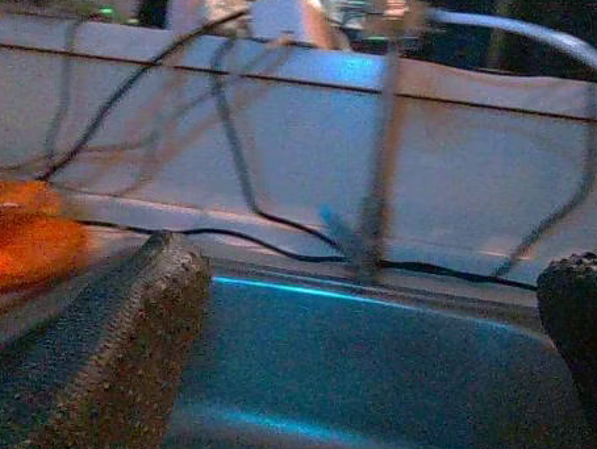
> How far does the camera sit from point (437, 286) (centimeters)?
54.2 centimeters
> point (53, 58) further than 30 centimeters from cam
yep
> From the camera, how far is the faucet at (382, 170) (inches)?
21.2 inches
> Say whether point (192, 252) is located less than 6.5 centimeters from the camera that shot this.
nope
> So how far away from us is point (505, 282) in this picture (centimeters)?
54.9 centimeters
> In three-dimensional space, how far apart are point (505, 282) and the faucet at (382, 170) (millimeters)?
180 millimeters
